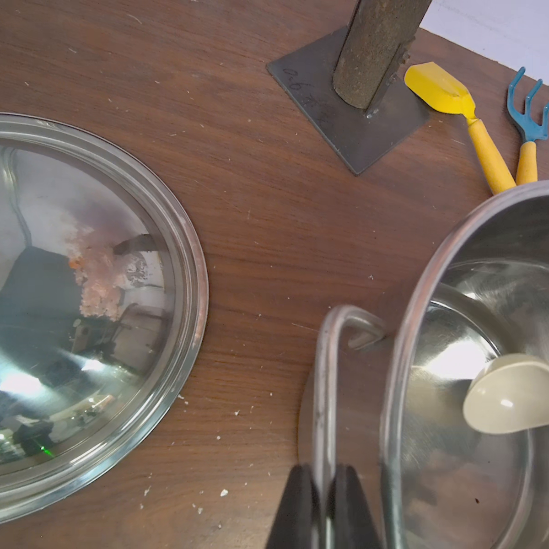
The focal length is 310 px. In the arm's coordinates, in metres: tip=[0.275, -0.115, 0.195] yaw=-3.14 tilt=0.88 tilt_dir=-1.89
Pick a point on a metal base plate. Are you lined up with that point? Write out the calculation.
Metal base plate: at (362, 138)
Spot straight below the gripper: (321, 462)
Gap right in the image ≈ 0.111 m
Gap up in the image ≈ 0.302 m
Image right, in the arm's axes = (cos(yaw), sin(yaw)) = (cos(-3.14), sin(-3.14)) = (-1.000, -0.002)
Image up, in the arm's axes = (-sin(yaw), cos(yaw)) = (0.002, -1.000)
Move = gap right · image right + gap up · image up = 0.111 · (-1.000, -0.002) + 0.302 · (0.002, -1.000) = (-0.110, -0.302) m
Goal = tip + move = (0.275, -0.115) + (-0.110, -0.302) = (0.165, -0.417) m
Length of the move = √((-0.110)² + (-0.302)²) = 0.321 m
Lined up (within 0.02 m)? 0.321 ≥ 0.02, so no
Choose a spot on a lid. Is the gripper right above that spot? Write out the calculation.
Lid: at (44, 275)
Spot straight below the gripper: (321, 462)
Gap right in the image ≈ -0.154 m
Gap up in the image ≈ 0.100 m
Image right, in the arm's axes = (cos(yaw), sin(yaw)) = (cos(-3.14), sin(-3.14)) = (-1.000, -0.002)
Image up, in the arm's axes = (-sin(yaw), cos(yaw)) = (0.002, -1.000)
Move = gap right · image right + gap up · image up = -0.154 · (-1.000, -0.002) + 0.100 · (0.002, -1.000) = (0.154, -0.100) m
Goal = tip + move = (0.275, -0.115) + (0.154, -0.100) = (0.429, -0.215) m
Length of the move = √(0.154² + (-0.100)²) = 0.184 m
Lined up (within 0.02 m)? 0.184 ≥ 0.02, so no
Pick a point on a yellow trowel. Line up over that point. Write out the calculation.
Yellow trowel: at (428, 81)
Spot straight below the gripper: (321, 462)
Gap right in the image ≈ 0.194 m
Gap up in the image ≈ 0.386 m
Image right, in the arm's axes = (cos(yaw), sin(yaw)) = (cos(-3.14), sin(-3.14)) = (-1.000, -0.002)
Image up, in the arm's axes = (-sin(yaw), cos(yaw)) = (0.002, -1.000)
Move = gap right · image right + gap up · image up = 0.194 · (-1.000, -0.002) + 0.386 · (0.002, -1.000) = (-0.193, -0.386) m
Goal = tip + move = (0.275, -0.115) + (-0.193, -0.386) = (0.082, -0.501) m
Length of the move = √((-0.193)² + (-0.386)²) = 0.432 m
Lined up to begin with (within 0.02 m)? 0.432 ≥ 0.02, so no
